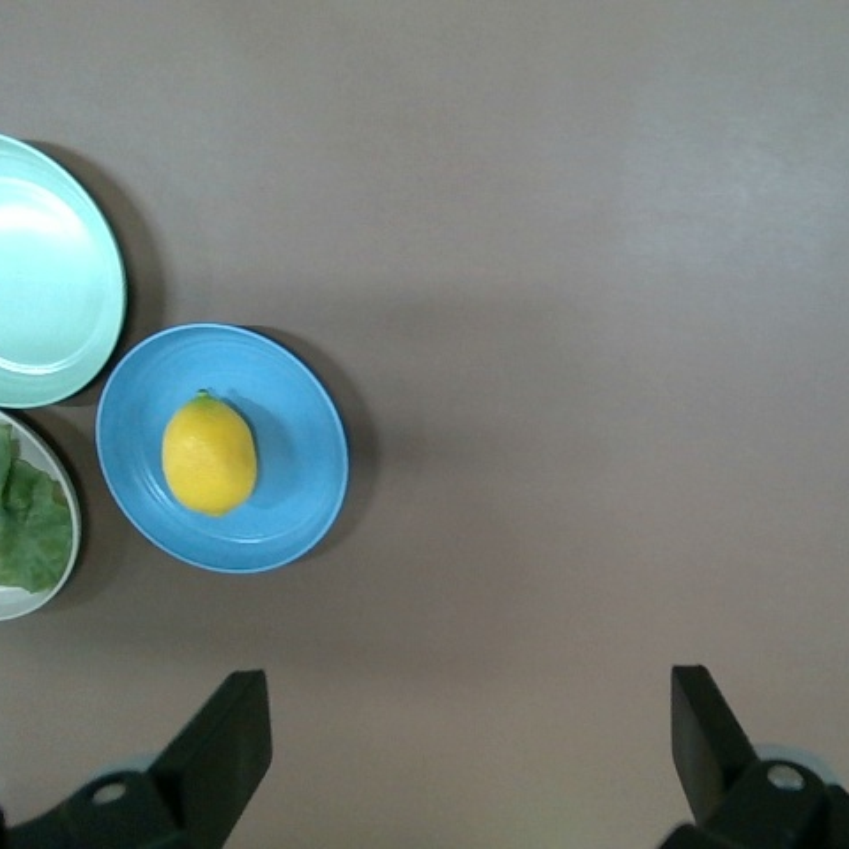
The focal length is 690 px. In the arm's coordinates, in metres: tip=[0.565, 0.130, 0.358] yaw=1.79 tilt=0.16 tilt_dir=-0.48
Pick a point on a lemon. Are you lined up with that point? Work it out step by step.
Lemon: at (207, 441)
Where the gripper would land: (548, 392)
Gap right in the picture ≈ -0.235 m
Gap up in the picture ≈ -0.025 m
Picture right, in the arm's axes = (cos(yaw), sin(yaw)) = (cos(1.79), sin(1.79)) = (-0.217, 0.976)
Picture up, in the arm's axes = (-sin(yaw), cos(yaw)) = (-0.976, -0.217)
Move = gap right × picture right + gap up × picture up = -0.235 × (-0.217, 0.976) + (-0.025) × (-0.976, -0.217) = (0.075, -0.224) m
New position = tip + move = (0.565, 0.130) + (0.075, -0.224) = (0.640, -0.094) m
Length of the move = √(0.075² + (-0.224)²) = 0.236 m
Lined up (within 0.02 m)? 0.236 ≥ 0.02, so no
